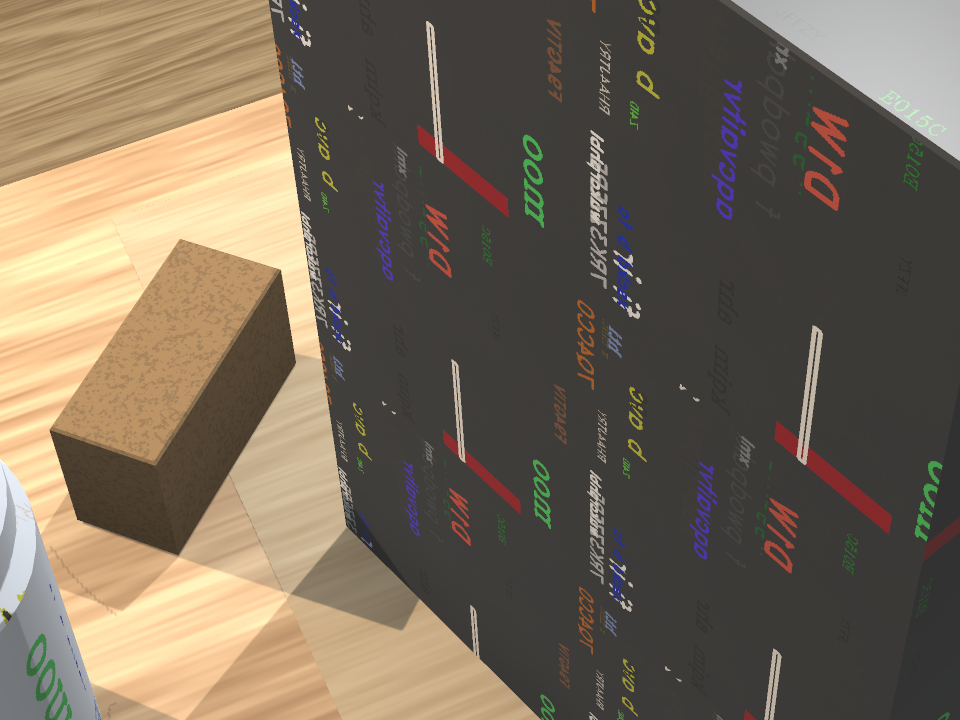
> Work out how far the box @ (175, 396) is from the camera's viewpoint. In inches, please.
It's roughly 25.3 inches from the lens.
> Work out how far the surface at (15, 225) is from the camera's viewpoint. In inches, please.
It's roughly 29.6 inches from the lens.
> Work out how far the surface at (171, 121) is from the camera's viewpoint. In inches, please.
It's roughly 83.9 inches from the lens.
> Work out how far the surface at (299, 680) is from the camera's viewpoint. In inches, please.
It's roughly 25.0 inches from the lens.
